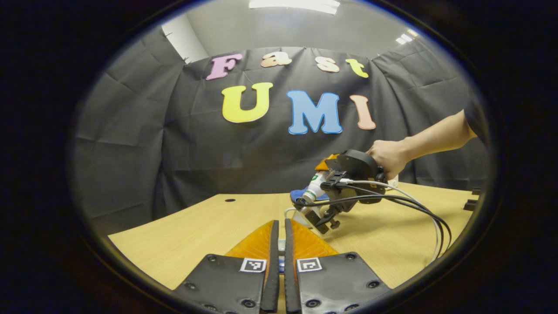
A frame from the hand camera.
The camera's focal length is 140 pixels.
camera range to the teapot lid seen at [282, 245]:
9.0 cm
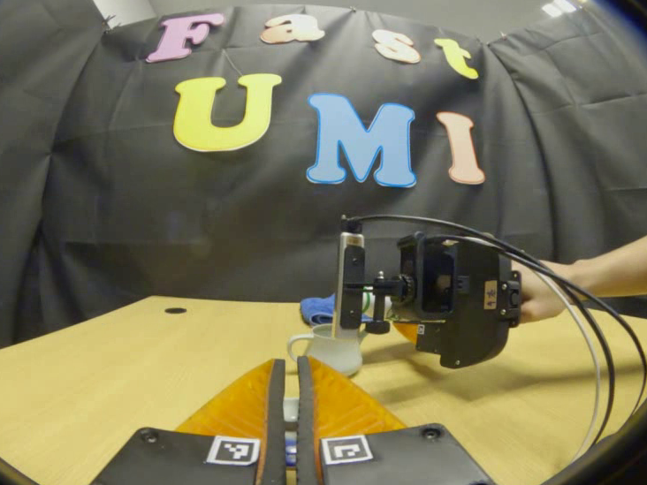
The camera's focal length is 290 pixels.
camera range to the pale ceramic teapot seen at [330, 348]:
36.6 cm
